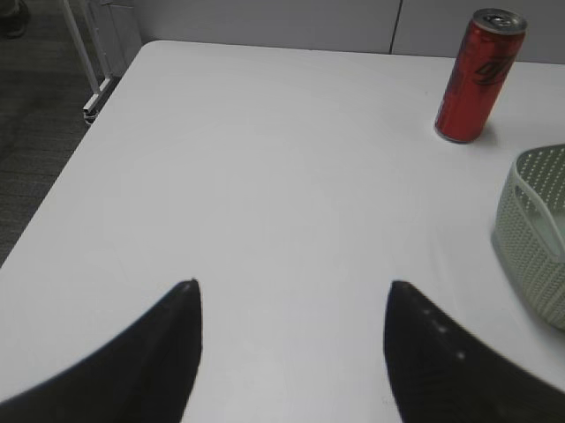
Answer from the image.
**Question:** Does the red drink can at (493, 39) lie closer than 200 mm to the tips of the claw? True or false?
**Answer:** False.

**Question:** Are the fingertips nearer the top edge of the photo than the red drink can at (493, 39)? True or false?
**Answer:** False.

